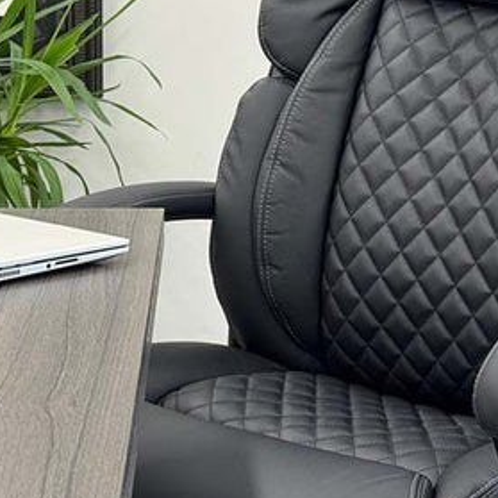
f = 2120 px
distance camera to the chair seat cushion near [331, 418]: 7 feet.
